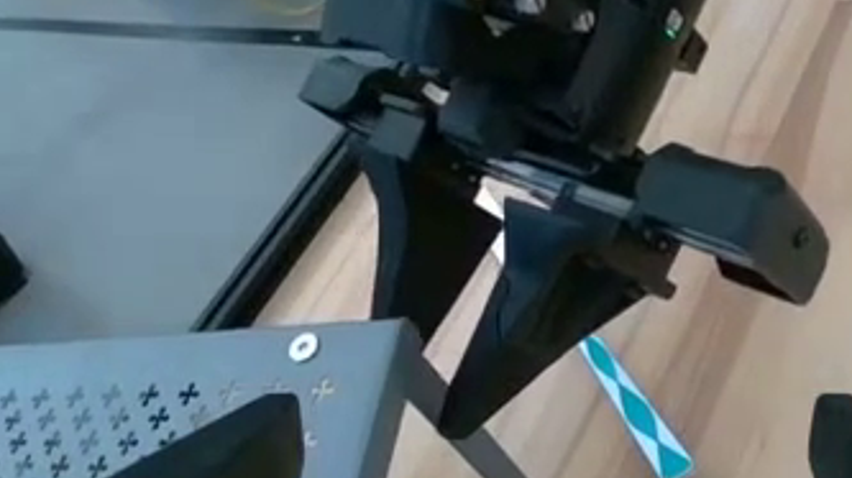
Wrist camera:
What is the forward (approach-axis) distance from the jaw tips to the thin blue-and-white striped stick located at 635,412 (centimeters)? 21.9 centimeters
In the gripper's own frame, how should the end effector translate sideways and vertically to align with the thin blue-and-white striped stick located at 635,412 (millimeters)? Right: 52 millimeters, down: 113 millimeters
